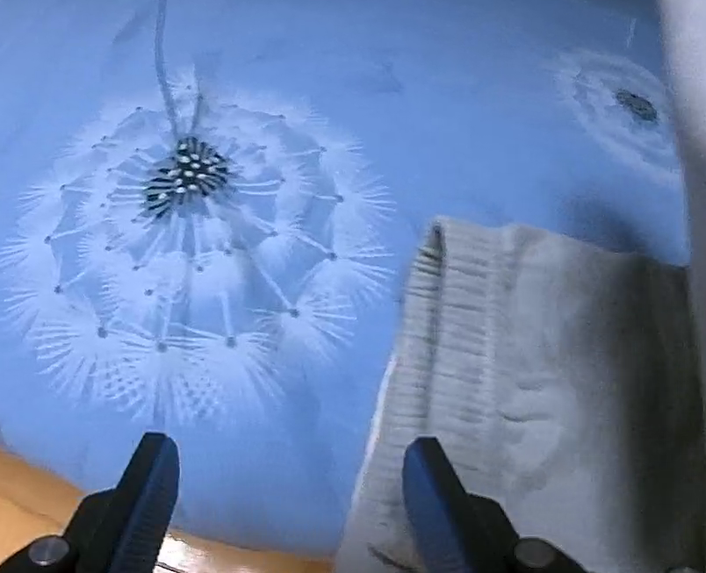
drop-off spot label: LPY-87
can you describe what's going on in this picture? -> a gripper's two dark fingers reach in over a blue surface printed with big white dandelions. a light grey piece of fabric with a gathered, elastic-looking edge lies on the right. a bit of orange-brown, shiny surface shows at the bottom left.
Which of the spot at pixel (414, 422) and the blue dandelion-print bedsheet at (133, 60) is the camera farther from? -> the blue dandelion-print bedsheet at (133, 60)
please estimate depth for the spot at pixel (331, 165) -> 257 mm
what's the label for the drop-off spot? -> the drop-off spot is labelled LPY-87.
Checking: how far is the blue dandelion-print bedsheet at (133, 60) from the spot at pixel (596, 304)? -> 287 mm
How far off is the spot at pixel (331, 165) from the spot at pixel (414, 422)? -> 135 mm
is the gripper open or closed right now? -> it's open, with a clear gap between the two fingers.
